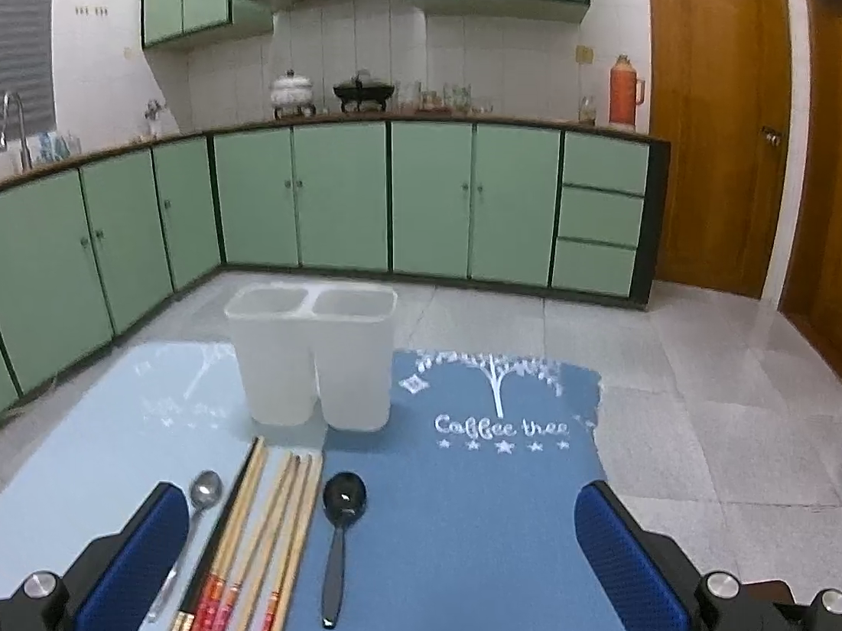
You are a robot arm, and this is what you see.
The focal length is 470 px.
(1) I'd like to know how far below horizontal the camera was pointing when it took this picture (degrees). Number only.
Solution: 25
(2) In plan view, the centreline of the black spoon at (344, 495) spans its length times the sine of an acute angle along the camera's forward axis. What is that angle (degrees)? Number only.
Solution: 83
